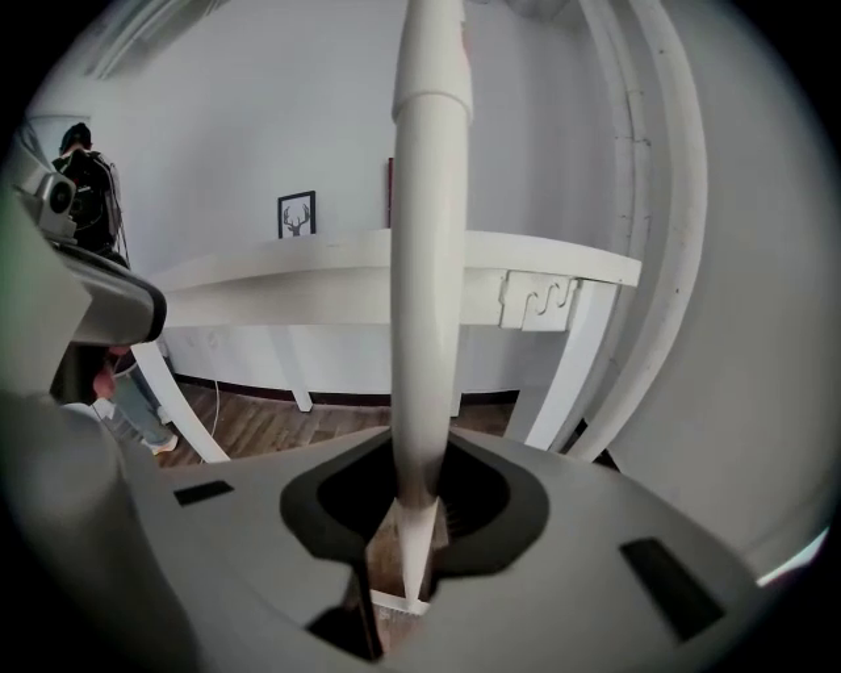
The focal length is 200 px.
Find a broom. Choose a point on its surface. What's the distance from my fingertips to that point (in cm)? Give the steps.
Where the fingertips would meet: pixel (410, 425), depth ≈ 10.7 cm
Broom: pixel (426, 238), depth ≈ 5.2 cm
Forward = object depth − fingertip depth = 5.2 − 10.7 = -5.5 cm
Right of the fingertips ≈ 0.8 cm
Down from the fingertips ≈ -7.9 cm
Total distance = √(forward² + right² + down²) = √((-5.5)² + 0.8² + (-7.9)²) = 9.7 cm
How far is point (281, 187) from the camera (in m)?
0.533
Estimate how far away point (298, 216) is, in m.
0.579
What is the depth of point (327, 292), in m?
0.145
